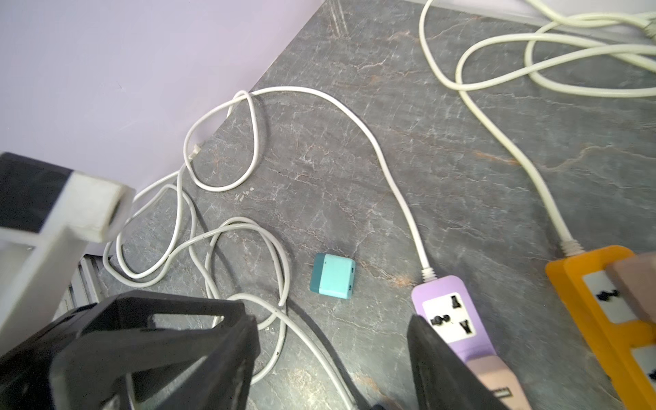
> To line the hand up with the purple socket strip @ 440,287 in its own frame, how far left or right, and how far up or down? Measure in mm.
105 mm to the right, 81 mm down
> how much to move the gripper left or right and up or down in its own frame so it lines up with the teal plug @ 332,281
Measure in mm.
4 mm to the right, 105 mm down
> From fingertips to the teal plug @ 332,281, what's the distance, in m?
around 0.17 m
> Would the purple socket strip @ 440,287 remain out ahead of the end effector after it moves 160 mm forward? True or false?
false
